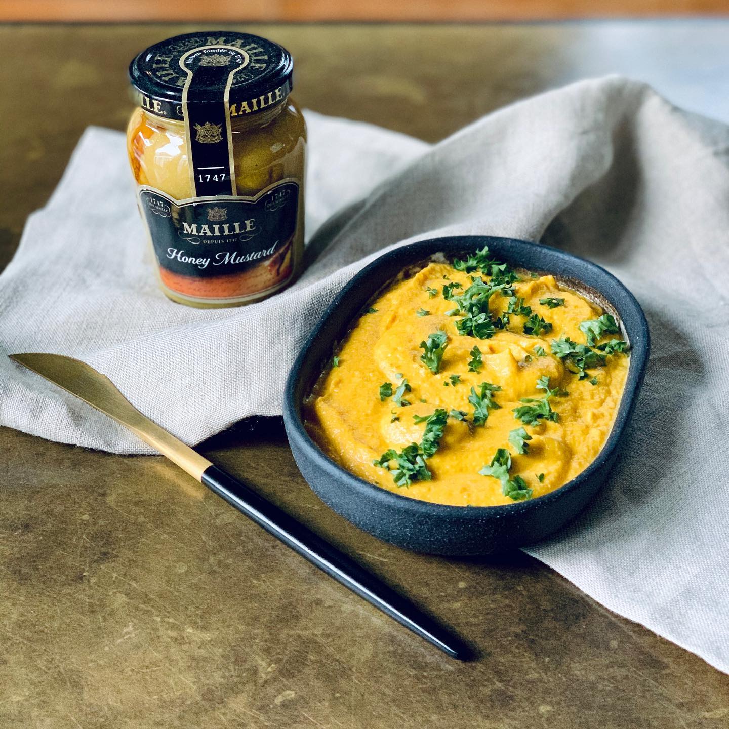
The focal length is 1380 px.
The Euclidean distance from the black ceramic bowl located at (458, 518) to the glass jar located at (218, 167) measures 17.9 cm.
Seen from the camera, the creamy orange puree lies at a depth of 49.4 cm.
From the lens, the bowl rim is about 44.0 cm away.
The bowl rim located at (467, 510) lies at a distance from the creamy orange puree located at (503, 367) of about 7.2 cm.
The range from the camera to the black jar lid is 54.3 cm.
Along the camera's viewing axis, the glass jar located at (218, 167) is 53.5 cm out.
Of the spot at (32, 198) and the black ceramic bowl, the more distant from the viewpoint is the spot at (32, 198).
